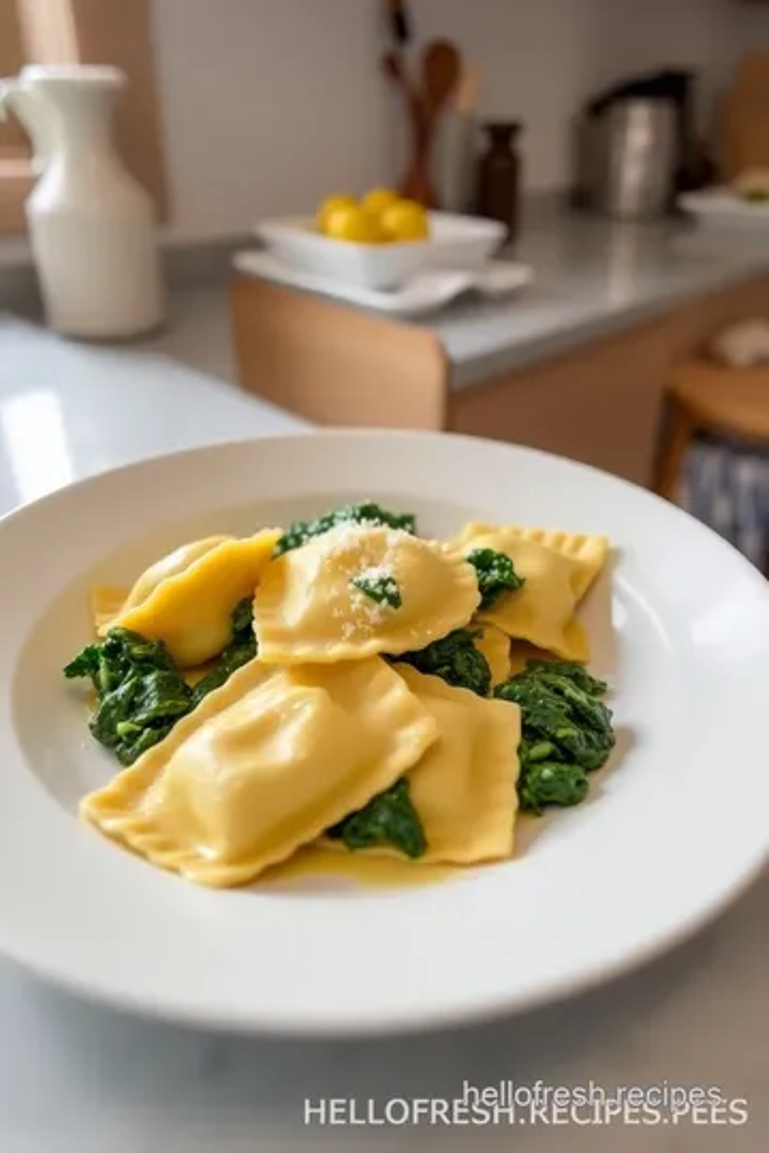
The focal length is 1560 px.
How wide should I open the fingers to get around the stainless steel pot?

Around 0.14 m.

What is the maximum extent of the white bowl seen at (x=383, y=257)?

Around 0.21 m.

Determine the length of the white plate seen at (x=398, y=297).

Around 0.26 m.

